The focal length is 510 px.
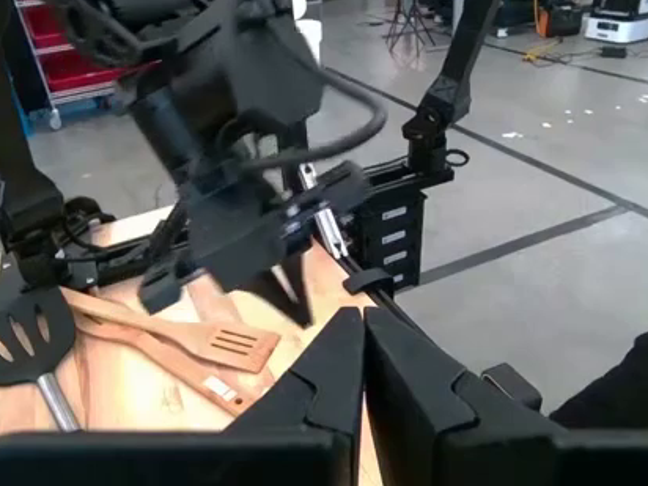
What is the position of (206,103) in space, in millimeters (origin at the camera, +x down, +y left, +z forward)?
(-78, 65, 282)

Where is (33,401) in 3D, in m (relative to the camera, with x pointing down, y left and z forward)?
(0.164, 0.299, 0.516)

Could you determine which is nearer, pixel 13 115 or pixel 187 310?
pixel 13 115

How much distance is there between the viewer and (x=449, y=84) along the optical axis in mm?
788

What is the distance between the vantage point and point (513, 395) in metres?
0.415

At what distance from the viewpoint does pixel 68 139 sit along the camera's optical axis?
3.829 m

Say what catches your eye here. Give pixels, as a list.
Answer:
- thick black cable (367, 103)

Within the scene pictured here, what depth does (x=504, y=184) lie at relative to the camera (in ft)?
8.694

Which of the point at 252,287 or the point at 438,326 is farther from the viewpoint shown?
the point at 438,326

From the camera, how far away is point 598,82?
12.995ft

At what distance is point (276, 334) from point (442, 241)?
1.765 meters

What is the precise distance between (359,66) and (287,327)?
4470 mm

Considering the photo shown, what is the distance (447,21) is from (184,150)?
5.829 metres

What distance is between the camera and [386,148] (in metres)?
3.181

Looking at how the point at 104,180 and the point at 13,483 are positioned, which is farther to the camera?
the point at 104,180

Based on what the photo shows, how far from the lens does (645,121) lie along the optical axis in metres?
3.236

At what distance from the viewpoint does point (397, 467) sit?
79 millimetres

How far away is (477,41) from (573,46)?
500.2cm
